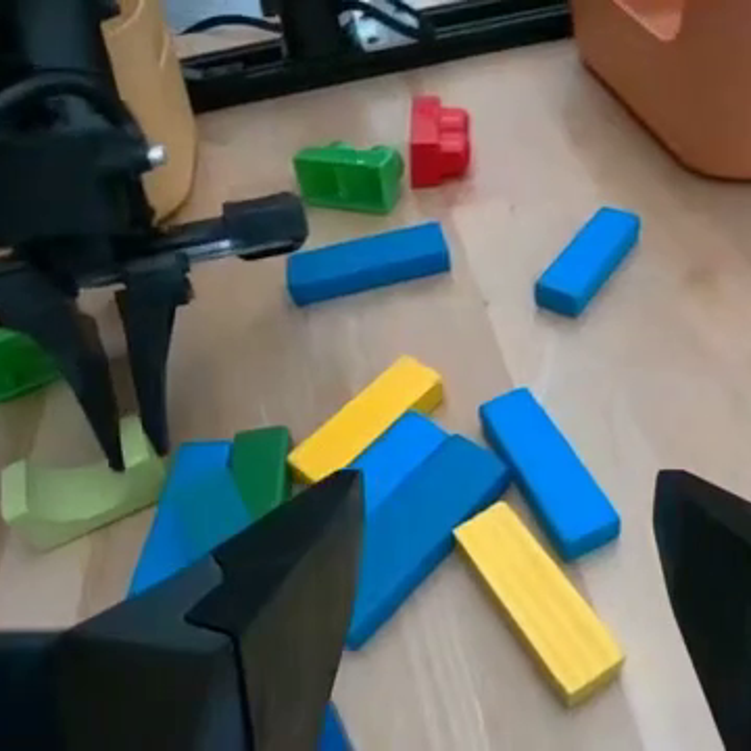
Is it false that the yellow-green block at column 59, row 501 sits right of the photo's centre? -> Yes
If the yellow-green block at column 59, row 501 swapped spots with whatever lies at the centre of the frame, would the yellow-green block at column 59, row 501 head left or right? -> Right
With y growing downward, would a filter keeping objects whose y is smaller than the y of the yellow-green block at column 59, row 501 keep the red block at column 439, row 124? -> Yes
With equal real widths, which would appear narrower in the image: the yellow-green block at column 59, row 501 or the red block at column 439, row 124? -> The red block
Picture a shutter sliding down over the image from the top. Which gets covered first: the red block at column 439, row 124 or the pale yellow block at column 564, row 635? -> The red block
Copying the photo's arrangement of the pale yellow block at column 564, row 635 and the red block at column 439, row 124 onto a shelf, which side would the pale yellow block at column 564, row 635 occupy, left or right? -> Right
